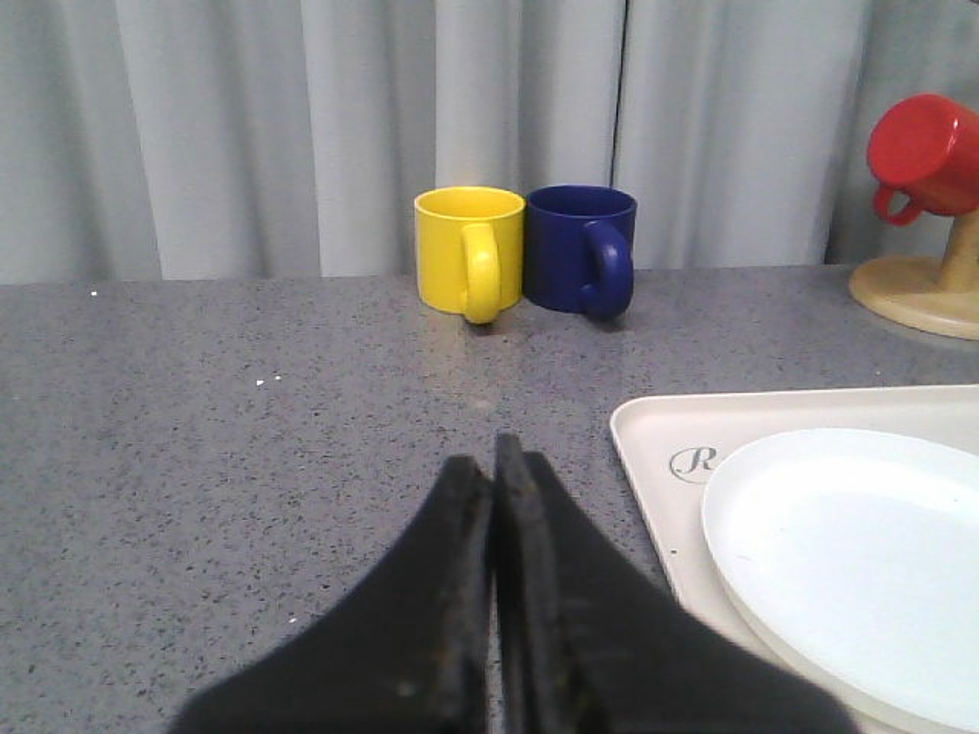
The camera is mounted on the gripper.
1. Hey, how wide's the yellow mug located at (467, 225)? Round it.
My estimate is 0.08 m.
